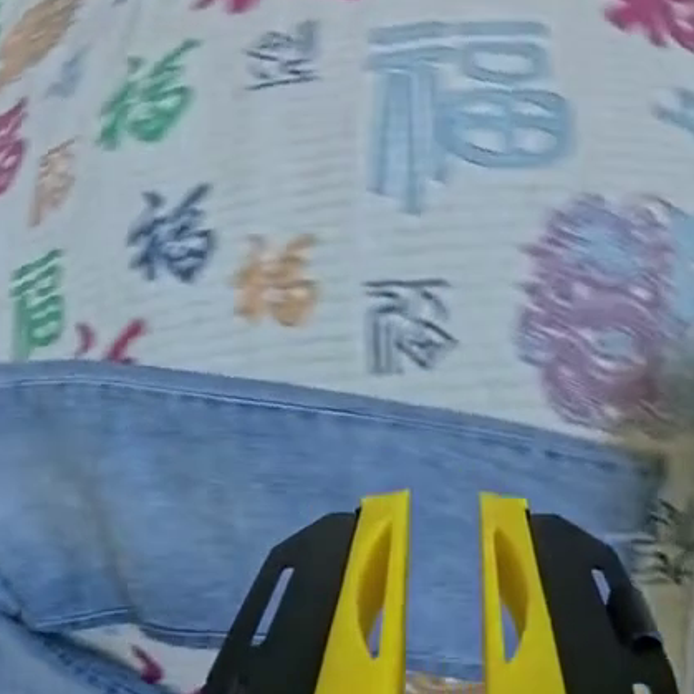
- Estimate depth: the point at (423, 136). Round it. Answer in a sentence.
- The distance between the lens and the point at (423, 136) is 29 centimetres.
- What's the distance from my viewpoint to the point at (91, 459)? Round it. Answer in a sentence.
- The photo places the point at (91, 459) at a depth of 35 centimetres.
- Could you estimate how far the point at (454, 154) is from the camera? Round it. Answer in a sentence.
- The point at (454, 154) lies at roughly 29 centimetres from the camera.
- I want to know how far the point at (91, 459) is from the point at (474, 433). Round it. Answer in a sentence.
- Measured point to point, the point at (91, 459) and the point at (474, 433) are 30 centimetres apart.
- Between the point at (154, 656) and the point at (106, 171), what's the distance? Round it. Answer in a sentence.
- The 3D distance between the point at (154, 656) and the point at (106, 171) comes to 40 centimetres.
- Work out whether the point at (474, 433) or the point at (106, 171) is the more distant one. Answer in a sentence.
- Between the point at (474, 433) and the point at (106, 171), the one lying at greater depth is the point at (106, 171).
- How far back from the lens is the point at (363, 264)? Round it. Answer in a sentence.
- Looking through the camera, the point at (363, 264) is about 30 centimetres away.
